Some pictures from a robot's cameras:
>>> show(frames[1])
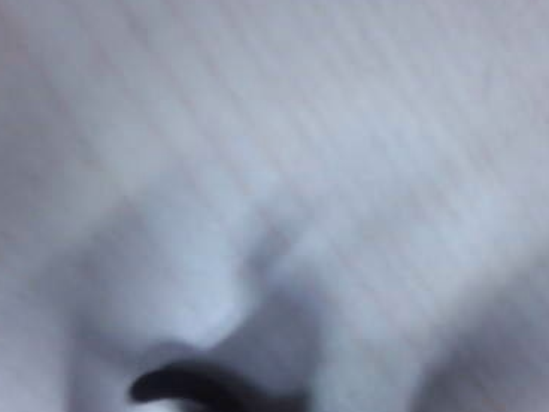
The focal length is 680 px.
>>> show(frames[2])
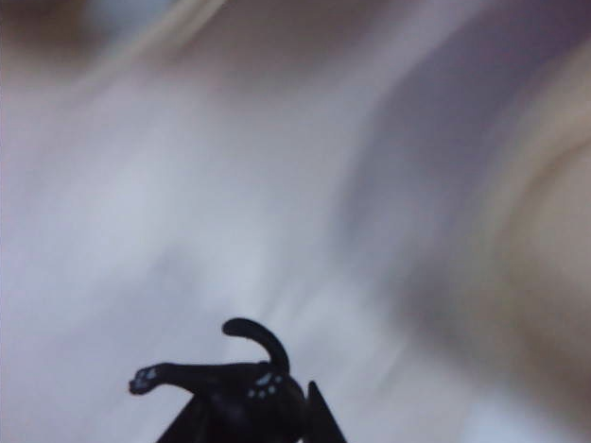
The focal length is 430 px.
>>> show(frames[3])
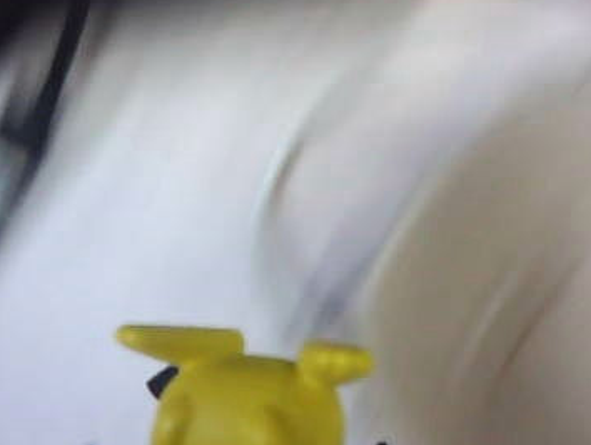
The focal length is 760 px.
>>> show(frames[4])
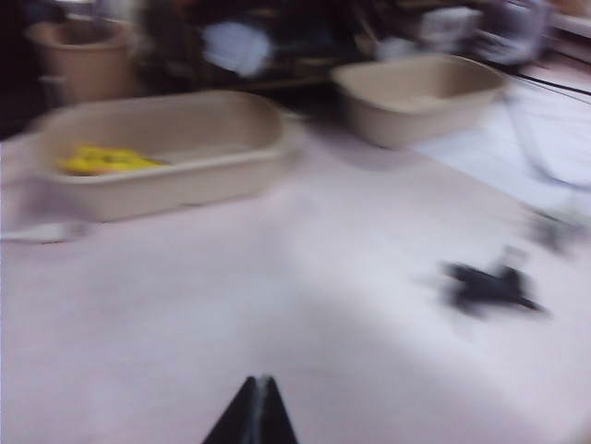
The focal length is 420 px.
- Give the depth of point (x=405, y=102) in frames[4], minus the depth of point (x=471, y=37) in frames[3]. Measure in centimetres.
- 22.7 cm
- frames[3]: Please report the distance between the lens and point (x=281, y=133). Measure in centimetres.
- 26.3 cm
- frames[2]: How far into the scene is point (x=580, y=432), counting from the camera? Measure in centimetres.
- 15.1 cm
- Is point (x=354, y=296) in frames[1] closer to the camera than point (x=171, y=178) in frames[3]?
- yep
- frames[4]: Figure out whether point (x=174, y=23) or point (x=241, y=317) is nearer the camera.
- point (x=241, y=317)
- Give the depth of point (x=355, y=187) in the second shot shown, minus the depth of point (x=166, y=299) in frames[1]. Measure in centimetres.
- 5.5 cm
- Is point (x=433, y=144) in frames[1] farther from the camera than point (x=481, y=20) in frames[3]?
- nope
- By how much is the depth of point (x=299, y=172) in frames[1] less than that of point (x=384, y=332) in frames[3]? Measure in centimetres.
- 13.8 cm
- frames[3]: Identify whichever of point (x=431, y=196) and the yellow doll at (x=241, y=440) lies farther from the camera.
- point (x=431, y=196)
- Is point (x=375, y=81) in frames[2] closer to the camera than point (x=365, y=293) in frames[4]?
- yep
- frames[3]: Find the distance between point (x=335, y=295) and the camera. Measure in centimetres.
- 23.4 cm
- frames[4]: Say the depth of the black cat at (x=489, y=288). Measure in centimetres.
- 25.9 cm
